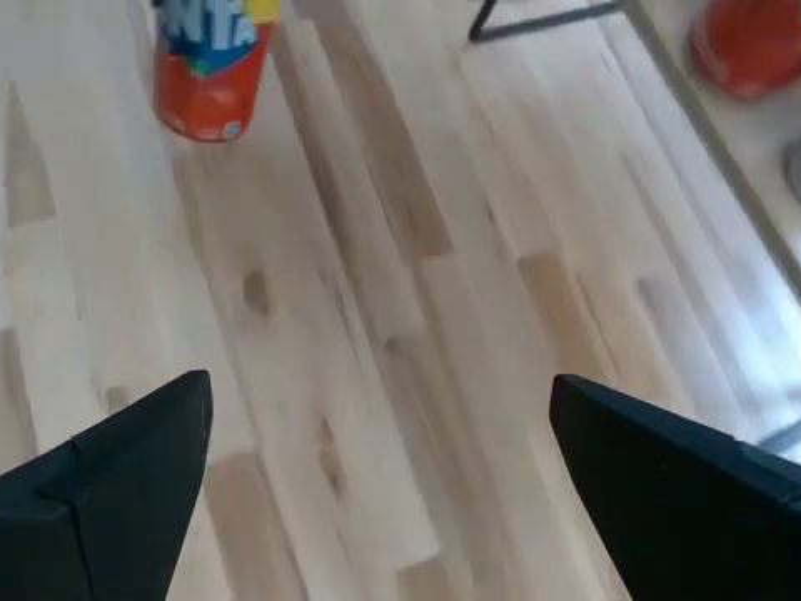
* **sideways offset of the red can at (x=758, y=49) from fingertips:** 7.8 inches right
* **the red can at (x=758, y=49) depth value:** 10.7 inches
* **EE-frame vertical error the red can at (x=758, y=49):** 3.1 inches up
